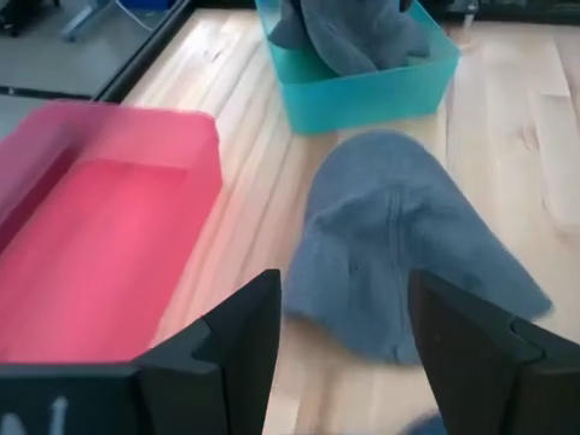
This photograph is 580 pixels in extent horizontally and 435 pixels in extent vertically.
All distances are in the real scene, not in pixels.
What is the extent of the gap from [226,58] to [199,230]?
29.0cm

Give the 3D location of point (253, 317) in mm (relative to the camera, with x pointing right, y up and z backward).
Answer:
(-7, -19, -76)

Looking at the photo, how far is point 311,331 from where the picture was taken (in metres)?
0.30

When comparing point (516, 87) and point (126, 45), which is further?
point (126, 45)

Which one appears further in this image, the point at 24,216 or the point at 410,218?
the point at 24,216

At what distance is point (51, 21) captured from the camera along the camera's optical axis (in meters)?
2.62

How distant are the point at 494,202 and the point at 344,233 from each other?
161mm

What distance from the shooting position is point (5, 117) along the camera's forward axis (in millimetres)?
2022

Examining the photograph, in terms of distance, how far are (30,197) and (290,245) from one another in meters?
0.26

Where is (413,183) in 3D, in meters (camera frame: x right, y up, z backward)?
(0.097, 0.027, -0.302)

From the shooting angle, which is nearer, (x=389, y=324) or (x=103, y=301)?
(x=389, y=324)

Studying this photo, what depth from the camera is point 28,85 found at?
2.19 meters

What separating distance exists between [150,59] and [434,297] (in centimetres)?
56.0

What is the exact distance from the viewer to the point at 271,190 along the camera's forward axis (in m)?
0.39

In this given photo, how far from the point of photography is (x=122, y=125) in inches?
15.21

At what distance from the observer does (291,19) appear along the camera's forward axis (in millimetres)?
391

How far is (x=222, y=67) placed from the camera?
52.7 cm
